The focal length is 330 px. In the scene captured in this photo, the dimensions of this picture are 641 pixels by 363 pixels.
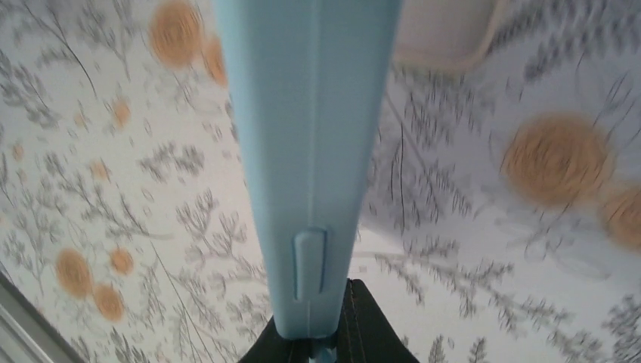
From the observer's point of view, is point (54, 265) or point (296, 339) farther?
point (54, 265)

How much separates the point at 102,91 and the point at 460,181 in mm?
235

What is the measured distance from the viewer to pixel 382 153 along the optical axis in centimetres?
16.5

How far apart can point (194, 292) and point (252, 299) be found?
1.76 inches

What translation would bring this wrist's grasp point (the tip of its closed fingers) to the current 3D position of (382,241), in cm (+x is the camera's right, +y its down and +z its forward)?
(3.0, -0.4, 7.6)

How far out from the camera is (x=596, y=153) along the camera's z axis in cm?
13.6

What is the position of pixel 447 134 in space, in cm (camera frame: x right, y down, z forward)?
(6.0, -2.4, 15.4)

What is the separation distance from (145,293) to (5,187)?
0.160 meters

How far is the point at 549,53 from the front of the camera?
137 mm

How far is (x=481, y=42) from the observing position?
14.3 centimetres

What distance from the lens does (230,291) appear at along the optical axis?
0.678ft

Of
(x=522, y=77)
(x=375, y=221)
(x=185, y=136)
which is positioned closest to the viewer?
(x=522, y=77)

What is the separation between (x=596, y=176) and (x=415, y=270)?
0.293 feet

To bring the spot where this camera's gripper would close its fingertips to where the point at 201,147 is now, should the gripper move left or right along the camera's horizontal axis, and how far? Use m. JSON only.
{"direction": "left", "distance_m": 0.076}

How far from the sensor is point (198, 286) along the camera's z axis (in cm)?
21.5

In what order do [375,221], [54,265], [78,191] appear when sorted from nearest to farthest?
1. [375,221]
2. [78,191]
3. [54,265]

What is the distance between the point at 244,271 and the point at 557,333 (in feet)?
0.547

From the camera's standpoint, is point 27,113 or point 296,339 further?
point 27,113

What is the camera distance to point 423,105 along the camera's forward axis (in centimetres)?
15.6

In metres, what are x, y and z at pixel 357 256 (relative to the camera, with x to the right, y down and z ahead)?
(0.019, 0.039, 0.176)

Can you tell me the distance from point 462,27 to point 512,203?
8.3 centimetres

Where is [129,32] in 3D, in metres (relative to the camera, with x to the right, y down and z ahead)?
(-0.123, -0.098, 0.206)

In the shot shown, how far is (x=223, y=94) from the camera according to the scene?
0.190m

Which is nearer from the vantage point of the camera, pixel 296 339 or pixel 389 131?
pixel 296 339

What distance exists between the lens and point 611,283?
0.461 ft

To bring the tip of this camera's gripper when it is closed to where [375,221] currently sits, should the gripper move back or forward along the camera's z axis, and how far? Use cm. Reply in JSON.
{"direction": "forward", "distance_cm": 7.6}

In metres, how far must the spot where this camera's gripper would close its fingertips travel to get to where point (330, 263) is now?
0.041
